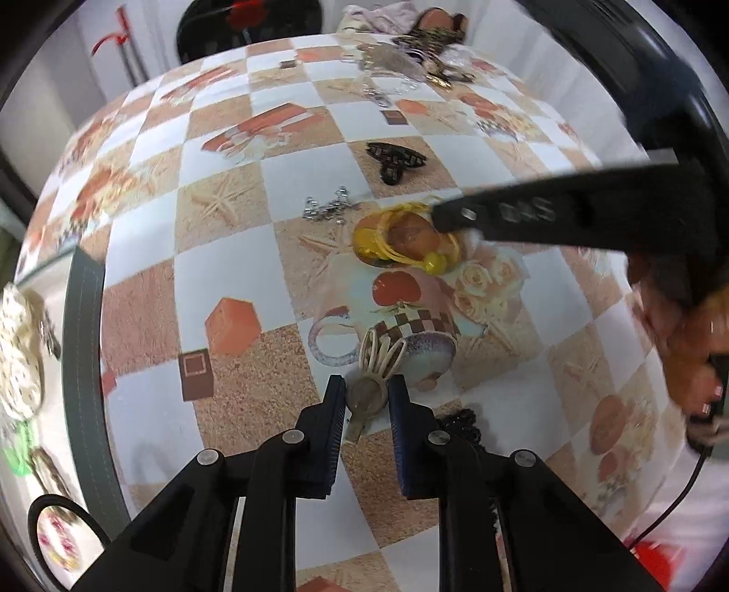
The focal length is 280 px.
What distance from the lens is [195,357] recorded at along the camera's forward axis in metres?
0.125

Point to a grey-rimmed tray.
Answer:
(84, 364)

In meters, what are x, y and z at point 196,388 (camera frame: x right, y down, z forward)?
(-0.087, 0.039, 0.120)

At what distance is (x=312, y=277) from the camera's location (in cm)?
14.8

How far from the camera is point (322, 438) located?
3.11 inches

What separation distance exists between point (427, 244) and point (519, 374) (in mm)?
95

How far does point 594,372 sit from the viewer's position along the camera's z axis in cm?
15.3

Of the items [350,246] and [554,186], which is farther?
[350,246]

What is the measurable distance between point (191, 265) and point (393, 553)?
0.195m

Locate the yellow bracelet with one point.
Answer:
(401, 246)

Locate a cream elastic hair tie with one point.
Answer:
(380,353)

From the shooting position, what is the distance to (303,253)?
15.2cm

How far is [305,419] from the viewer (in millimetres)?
88

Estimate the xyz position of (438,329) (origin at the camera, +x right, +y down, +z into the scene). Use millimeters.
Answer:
(38, 9, 147)

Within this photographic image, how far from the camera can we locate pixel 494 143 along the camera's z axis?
0.220m

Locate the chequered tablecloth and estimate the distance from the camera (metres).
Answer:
(218, 254), 0.145 metres

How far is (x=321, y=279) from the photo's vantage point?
5.84 inches

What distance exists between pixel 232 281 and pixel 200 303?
23 millimetres

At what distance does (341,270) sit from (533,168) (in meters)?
0.225

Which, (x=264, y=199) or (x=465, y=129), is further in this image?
(x=465, y=129)

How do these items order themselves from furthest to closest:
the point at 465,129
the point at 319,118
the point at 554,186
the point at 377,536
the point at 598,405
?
the point at 465,129
the point at 319,118
the point at 598,405
the point at 377,536
the point at 554,186
